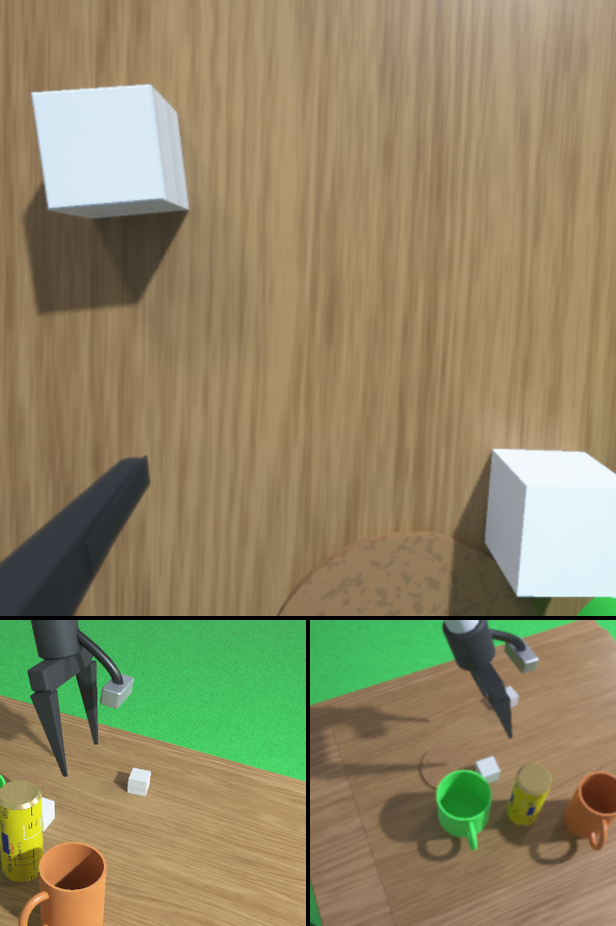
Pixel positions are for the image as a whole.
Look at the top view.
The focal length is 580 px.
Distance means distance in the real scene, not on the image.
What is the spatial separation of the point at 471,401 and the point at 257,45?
0.432ft

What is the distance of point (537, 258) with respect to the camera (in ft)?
0.61

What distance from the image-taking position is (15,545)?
7.68 inches

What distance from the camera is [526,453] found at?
0.19m

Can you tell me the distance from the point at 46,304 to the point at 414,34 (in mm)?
142

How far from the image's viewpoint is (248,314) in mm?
188

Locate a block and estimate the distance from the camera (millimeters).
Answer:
[558,524], 159 millimeters

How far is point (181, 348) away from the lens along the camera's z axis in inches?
7.45

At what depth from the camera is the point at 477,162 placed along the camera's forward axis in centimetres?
18.3

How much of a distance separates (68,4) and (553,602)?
248 millimetres

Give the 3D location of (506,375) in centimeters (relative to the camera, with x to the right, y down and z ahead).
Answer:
(6.6, 2.3, 18.8)

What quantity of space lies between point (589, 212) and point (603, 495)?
90mm

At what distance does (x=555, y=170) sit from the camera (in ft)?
0.60

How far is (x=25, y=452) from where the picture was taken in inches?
7.59

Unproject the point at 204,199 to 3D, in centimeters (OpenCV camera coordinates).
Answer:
(-3.2, -3.4, 18.6)
